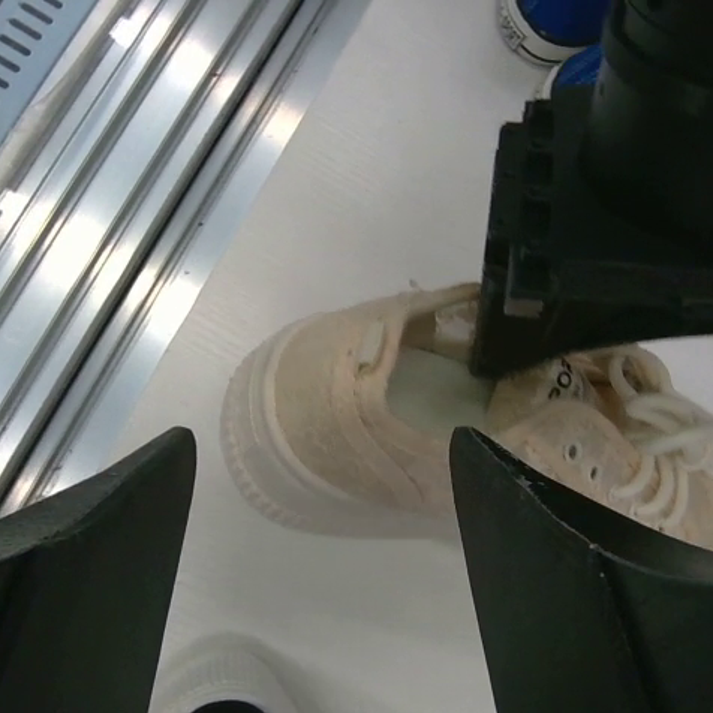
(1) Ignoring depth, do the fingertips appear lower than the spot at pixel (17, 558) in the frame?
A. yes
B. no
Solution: B. no
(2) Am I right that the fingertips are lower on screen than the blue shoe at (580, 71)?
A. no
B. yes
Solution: B. yes
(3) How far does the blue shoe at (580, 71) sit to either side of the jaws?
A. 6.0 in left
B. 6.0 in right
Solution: B. 6.0 in right
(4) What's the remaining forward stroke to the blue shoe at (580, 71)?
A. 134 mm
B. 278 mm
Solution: B. 278 mm
